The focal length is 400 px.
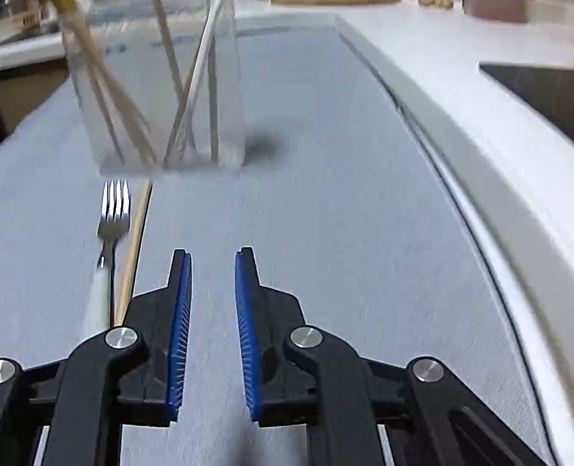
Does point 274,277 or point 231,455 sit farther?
point 274,277

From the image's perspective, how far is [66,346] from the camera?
7.79 inches

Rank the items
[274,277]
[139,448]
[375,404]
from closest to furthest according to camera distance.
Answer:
[375,404] → [139,448] → [274,277]

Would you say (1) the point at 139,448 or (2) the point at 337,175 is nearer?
(1) the point at 139,448

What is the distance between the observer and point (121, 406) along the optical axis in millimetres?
65

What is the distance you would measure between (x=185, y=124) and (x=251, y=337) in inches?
10.75

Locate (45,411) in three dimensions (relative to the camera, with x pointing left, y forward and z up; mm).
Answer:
(44, 61, -37)

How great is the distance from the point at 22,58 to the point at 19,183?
57.1 centimetres

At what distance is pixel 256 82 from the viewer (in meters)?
0.501

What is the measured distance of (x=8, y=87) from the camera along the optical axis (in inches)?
28.23

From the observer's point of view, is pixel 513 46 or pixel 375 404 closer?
pixel 375 404

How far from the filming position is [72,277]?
0.240m

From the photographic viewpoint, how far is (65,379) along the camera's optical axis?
6.2cm

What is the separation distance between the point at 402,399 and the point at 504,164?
0.702 feet

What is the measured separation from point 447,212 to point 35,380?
10.99 inches

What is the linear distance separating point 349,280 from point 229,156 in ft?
0.540

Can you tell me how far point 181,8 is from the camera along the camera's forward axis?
25.5 cm

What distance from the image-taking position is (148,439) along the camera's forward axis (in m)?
0.162

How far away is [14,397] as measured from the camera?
5.5 centimetres

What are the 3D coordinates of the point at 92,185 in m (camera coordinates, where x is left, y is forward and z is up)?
(0.175, 0.327, 0.039)

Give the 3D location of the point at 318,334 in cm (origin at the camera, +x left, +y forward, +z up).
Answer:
(-0.7, 8.6, -2.2)

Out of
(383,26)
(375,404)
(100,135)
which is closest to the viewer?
(375,404)

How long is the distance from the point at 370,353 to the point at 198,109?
234 millimetres
